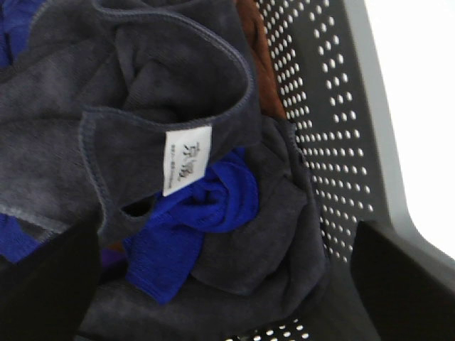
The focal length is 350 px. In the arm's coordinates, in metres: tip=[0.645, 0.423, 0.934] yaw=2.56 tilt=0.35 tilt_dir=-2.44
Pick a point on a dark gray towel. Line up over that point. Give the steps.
Dark gray towel: at (141, 77)
Going straight down, the gripper lands at: (203, 192)
Gap right in the image ≈ -0.039 m
Gap up in the image ≈ 0.074 m
Image right, in the arm's axes = (cos(yaw), sin(yaw)) = (cos(2.56), sin(2.56)) = (-0.836, 0.549)
Image up, in the arm's axes = (-sin(yaw), cos(yaw)) = (-0.549, -0.836)
Move = gap right × image right + gap up × image up = -0.039 × (-0.836, 0.549) + 0.074 × (-0.549, -0.836) = (-0.008, -0.083) m
Target = tip + move = (0.645, 0.423) + (-0.008, -0.083) = (0.637, 0.340) m
Distance to move = √((-0.008)² + (-0.083)²) = 0.083 m
Lined up before moving (within 0.02 m)? 0.083 ≥ 0.02, so no
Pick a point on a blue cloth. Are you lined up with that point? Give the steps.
Blue cloth: at (191, 220)
Going straight down, the gripper lands at: (203, 192)
Gap right in the image ≈ -0.008 m
Gap up in the image ≈ -0.020 m
Image right, in the arm's axes = (cos(yaw), sin(yaw)) = (cos(2.56), sin(2.56)) = (-0.836, 0.549)
Image up, in the arm's axes = (-sin(yaw), cos(yaw)) = (-0.549, -0.836)
Move = gap right × image right + gap up × image up = -0.008 × (-0.836, 0.549) + (-0.020) × (-0.549, -0.836) = (0.018, 0.012) m
Target = tip + move = (0.645, 0.423) + (0.018, 0.012) = (0.663, 0.435) m
Distance to move = √(0.018² + 0.012²) = 0.022 m
Lined up (within 0.02 m)? 0.022 ≥ 0.02, so no
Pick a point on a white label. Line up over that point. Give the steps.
White label: at (187, 158)
Going straight down, the gripper lands at: (203, 192)
Gap right in the image ≈ -0.012 m
Gap up in the image ≈ 0.028 m
Image right, in the arm's axes = (cos(yaw), sin(yaw)) = (cos(2.56), sin(2.56)) = (-0.836, 0.549)
Image up, in the arm's axes = (-sin(yaw), cos(yaw)) = (-0.549, -0.836)
Move = gap right × image right + gap up × image up = -0.012 × (-0.836, 0.549) + 0.028 × (-0.549, -0.836) = (-0.005, -0.030) m
Target = tip + move = (0.645, 0.423) + (-0.005, -0.030) = (0.640, 0.393) m
Distance to move = √((-0.005)² + (-0.030)²) = 0.030 m
Lined up before moving (within 0.02 m)? 0.030 ≥ 0.02, so no
